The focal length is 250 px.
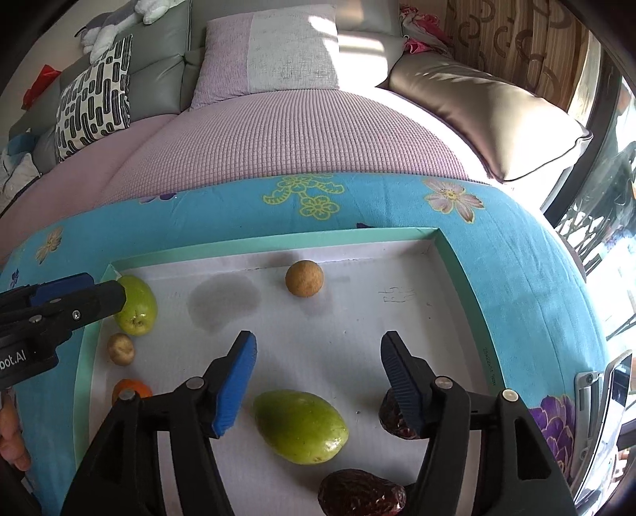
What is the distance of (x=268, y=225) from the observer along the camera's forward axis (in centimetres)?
21.5

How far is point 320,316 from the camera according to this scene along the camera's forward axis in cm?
16.6

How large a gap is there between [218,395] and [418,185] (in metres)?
0.279

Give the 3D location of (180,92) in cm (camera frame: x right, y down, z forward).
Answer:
(-47.4, -62.9, 56.9)

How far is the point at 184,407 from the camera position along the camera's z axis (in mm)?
59

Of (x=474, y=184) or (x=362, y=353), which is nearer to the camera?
(x=362, y=353)

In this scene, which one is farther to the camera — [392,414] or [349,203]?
[349,203]

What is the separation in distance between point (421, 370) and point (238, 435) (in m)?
0.114

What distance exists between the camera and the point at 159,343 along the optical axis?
15.1 cm

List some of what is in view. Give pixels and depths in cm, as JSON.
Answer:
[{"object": "tray", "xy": [424, 317], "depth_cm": 16.4}]

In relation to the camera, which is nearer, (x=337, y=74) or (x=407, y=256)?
(x=407, y=256)

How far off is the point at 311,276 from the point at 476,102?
494 mm

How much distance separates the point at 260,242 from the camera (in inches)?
6.83

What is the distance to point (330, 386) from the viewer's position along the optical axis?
0.457 ft

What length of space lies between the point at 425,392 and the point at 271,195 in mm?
225

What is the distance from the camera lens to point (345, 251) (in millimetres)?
187

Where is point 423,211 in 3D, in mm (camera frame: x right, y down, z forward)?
(109, -63, 228)

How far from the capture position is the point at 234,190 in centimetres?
24.6
